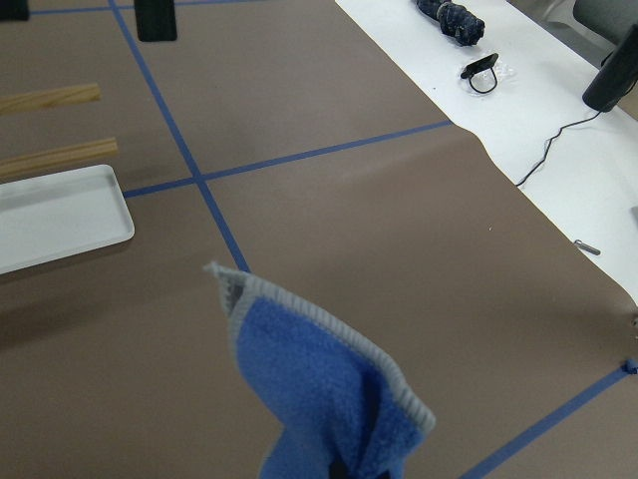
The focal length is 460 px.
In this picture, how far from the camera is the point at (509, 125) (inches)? 36.5 in
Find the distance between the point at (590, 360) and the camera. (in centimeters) 48.1 cm
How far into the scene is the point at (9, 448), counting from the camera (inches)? 13.3 in
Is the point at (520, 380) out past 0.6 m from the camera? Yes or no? no
